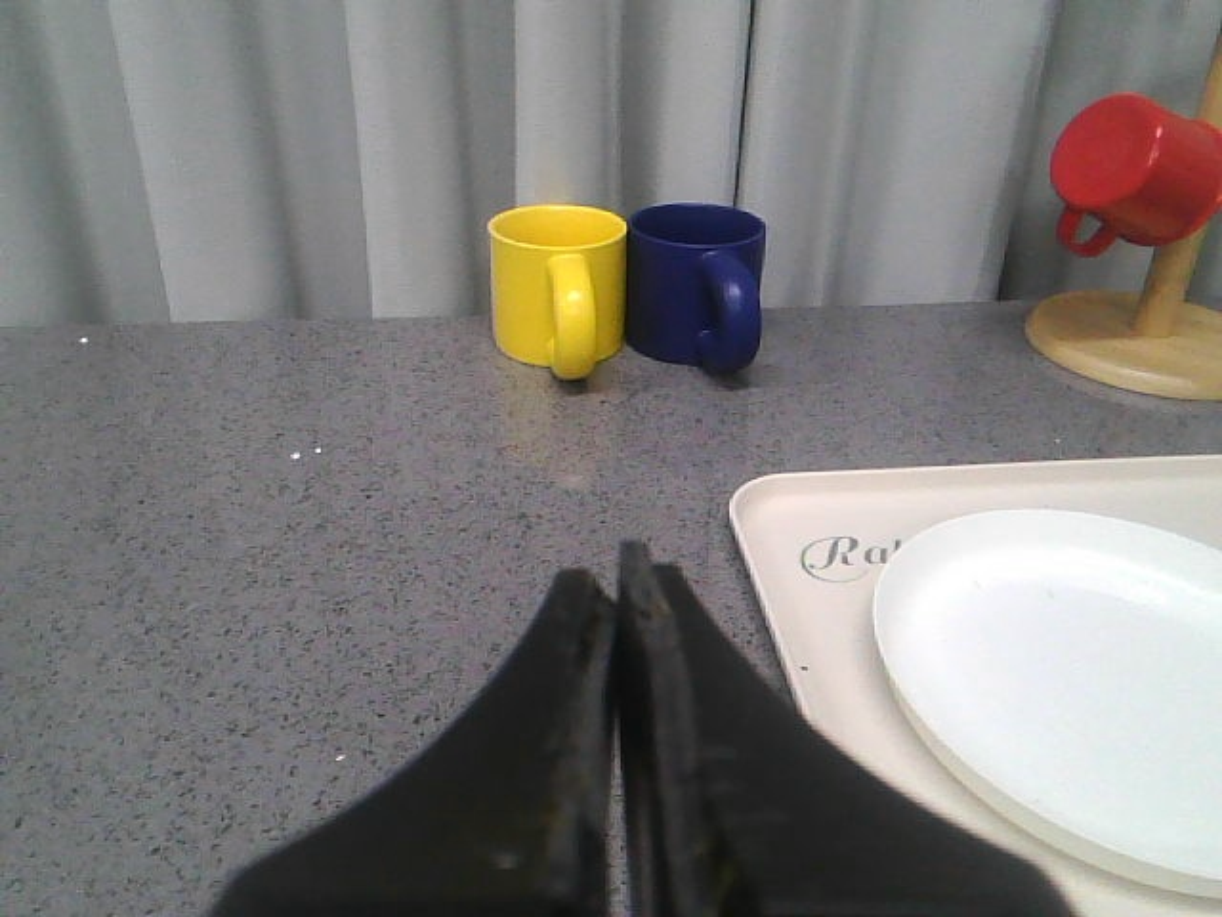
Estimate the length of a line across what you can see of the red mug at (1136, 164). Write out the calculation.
Real size ≈ 8.2 cm
Endpoints: (1136, 94), (1136, 241)
Apparent size = 241 - 94 = 147 px
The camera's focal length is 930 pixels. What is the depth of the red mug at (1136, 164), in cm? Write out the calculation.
Distance = focal length · real size / apparent size = 930 · 8.2 / 147 = 51.9 cm
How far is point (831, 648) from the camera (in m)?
0.377
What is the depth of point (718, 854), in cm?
6.3
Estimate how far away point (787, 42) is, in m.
0.590
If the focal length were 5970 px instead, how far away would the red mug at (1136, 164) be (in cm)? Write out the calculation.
Distance = focal length · real size / apparent size = 5970 · 8.2 / 147 = 333.0 cm
